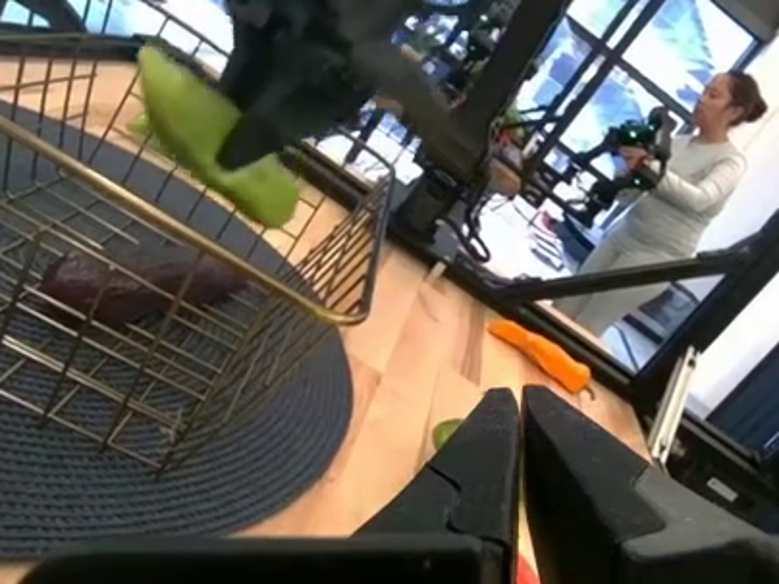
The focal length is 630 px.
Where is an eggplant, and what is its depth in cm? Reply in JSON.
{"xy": [78, 274], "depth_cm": 32.6}
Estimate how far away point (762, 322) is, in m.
3.555
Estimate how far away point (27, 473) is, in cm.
24.3
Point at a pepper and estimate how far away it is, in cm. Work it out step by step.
Position in the image: (562, 367)
Opposite edges: (496, 320), (588, 386)
Size in pixels = √((588 − 496)² + (386 − 320)²) = 113 px
Physical size ≈ 13.0 cm
Depth = focal length × physical size / size in pixels = 630 × 13.0 / 113 = 72.5 cm
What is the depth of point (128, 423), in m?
0.293
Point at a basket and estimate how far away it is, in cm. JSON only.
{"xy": [0, 176], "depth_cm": 38.3}
